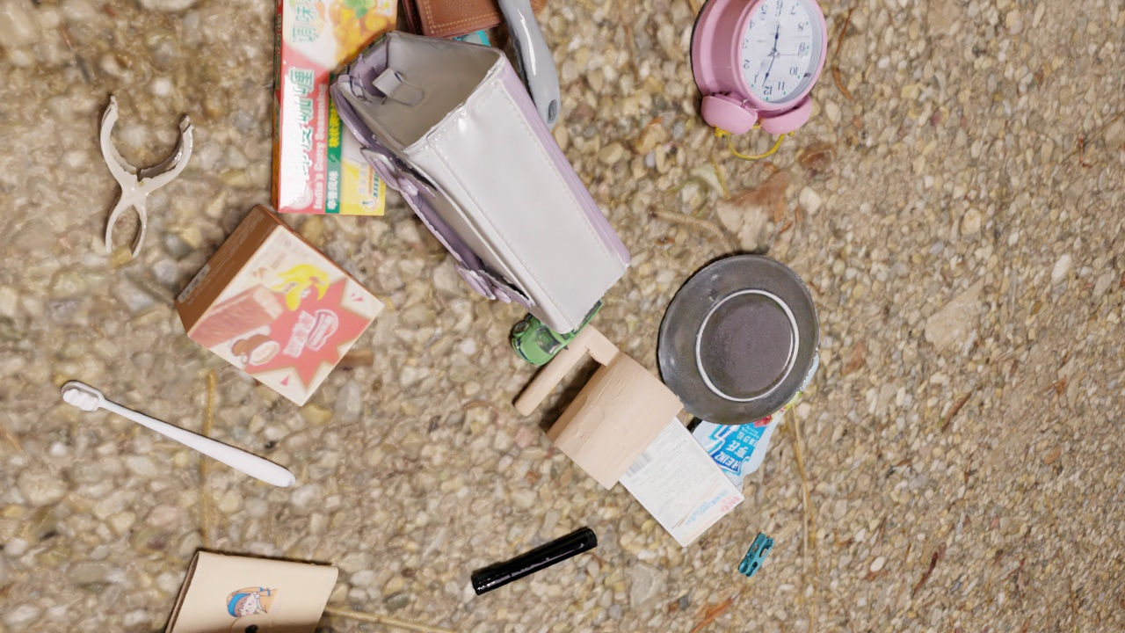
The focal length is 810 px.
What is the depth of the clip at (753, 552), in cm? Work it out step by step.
Endpoints: (767, 536), (744, 575)
Actual size: about 5.5 cm
Size in the image = sqrt((767 - 744)^2 + (575 - 536)^2) = 45 px
Distance = focal length * actual size / size in the image = 810 * 5.5 / 45 = 99.0 cm
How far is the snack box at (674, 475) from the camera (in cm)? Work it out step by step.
Endpoints: (647, 446), (718, 520)
Actual size: about 10.5 cm
Size in the image = sqrt((718 - 647)^2 + (520 - 446)^2) = 103 px
Distance = focal length * actual size / size in the image = 810 * 10.5 / 103 = 82.6 cm
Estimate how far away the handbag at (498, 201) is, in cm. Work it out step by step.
Endpoints: (380, 36), (582, 320)
Actual size: about 24.2 cm
Size in the image = sqrt((582 - 380)^2 + (320 - 36)^2) = 349 px
Distance = focal length * actual size / size in the image = 810 * 24.2 / 349 = 56.2 cm
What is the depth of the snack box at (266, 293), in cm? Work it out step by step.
Endpoints: (210, 257), (338, 363)
Actual size: about 11.7 cm
Size in the image = sqrt((338 - 210)^2 + (363 - 257)^2) = 166 px
Distance = focal length * actual size / size in the image = 810 * 11.7 / 166 = 57.1 cm
